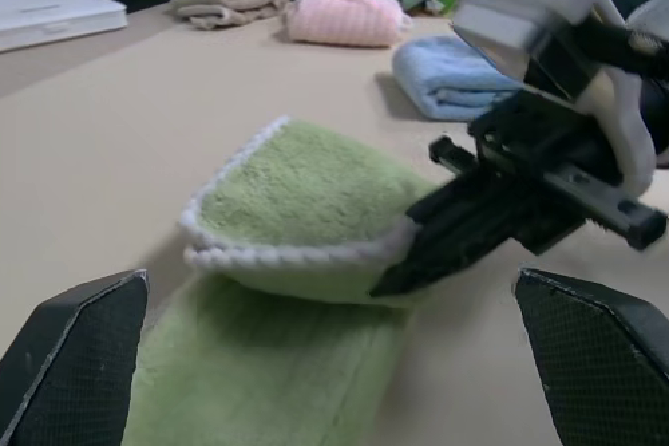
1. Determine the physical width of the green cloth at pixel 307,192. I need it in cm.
10.0 centimetres.
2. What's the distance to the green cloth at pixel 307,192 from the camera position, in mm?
253 millimetres.
